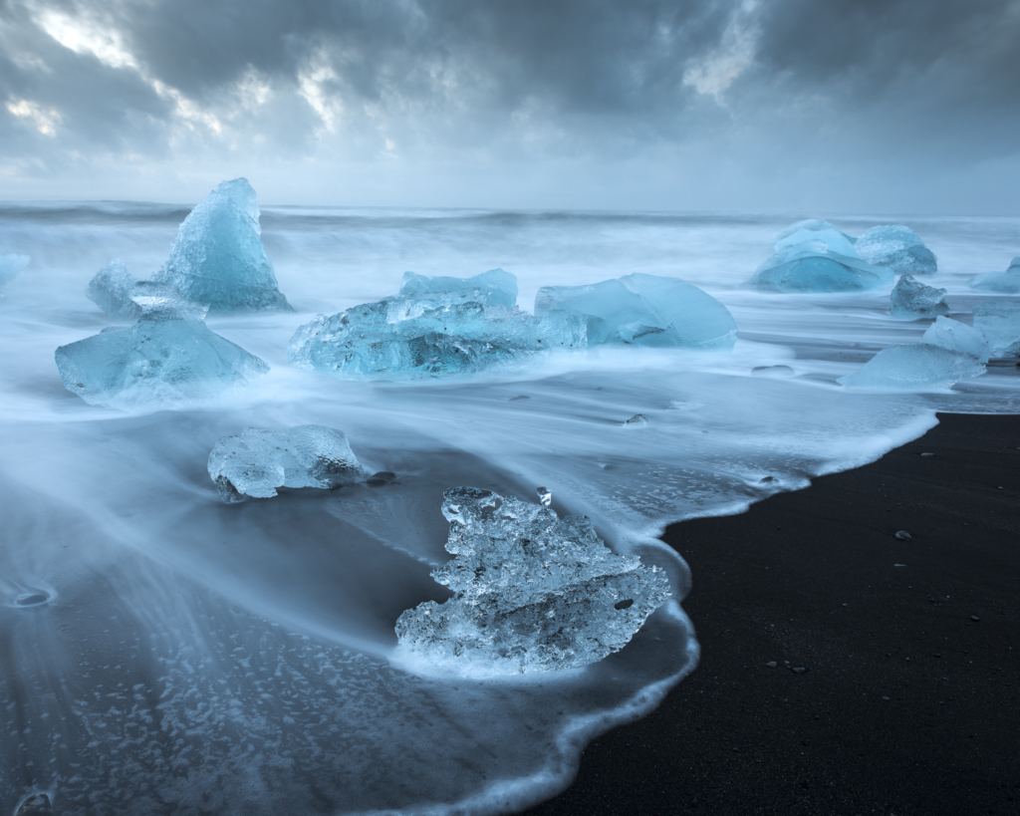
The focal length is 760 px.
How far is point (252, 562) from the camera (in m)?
2.422
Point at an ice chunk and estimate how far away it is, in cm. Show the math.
Location: (427, 339)
Opposite edges: (289, 347), (583, 331)
Size in the image = √((583 - 289)² + (347 - 331)²) = 294 px
Physical size ≈ 190.0 cm
Distance = focal length × physical size / size in the image = 760 × 190.0 / 294 = 491.2 cm
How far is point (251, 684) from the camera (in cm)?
193.2
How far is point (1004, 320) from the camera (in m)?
5.377
